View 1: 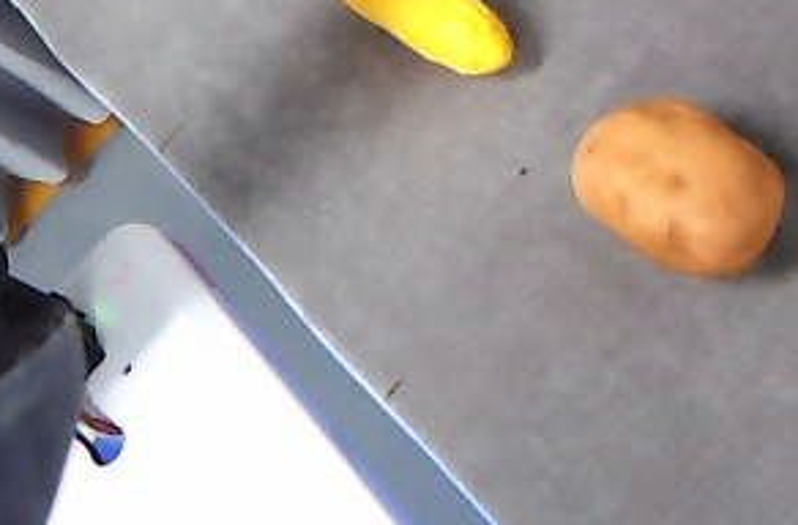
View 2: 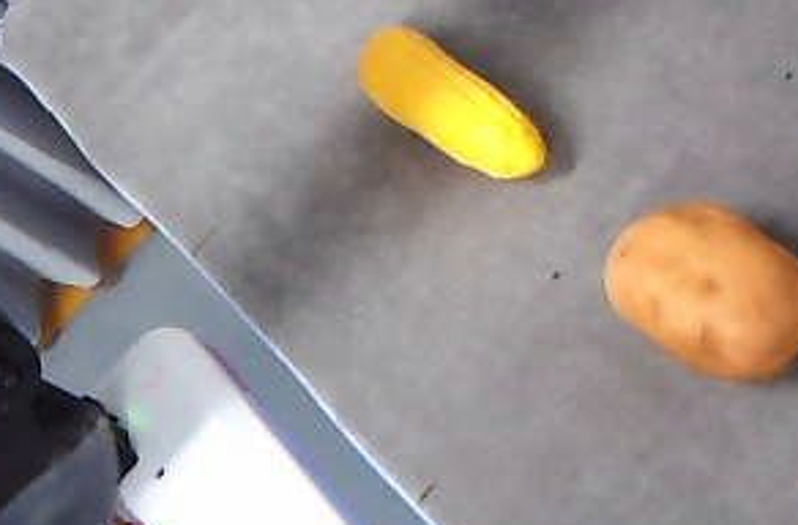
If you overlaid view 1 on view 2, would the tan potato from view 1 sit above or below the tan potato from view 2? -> above
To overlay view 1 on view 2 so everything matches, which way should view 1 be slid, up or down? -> down
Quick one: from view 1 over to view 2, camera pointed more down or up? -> up
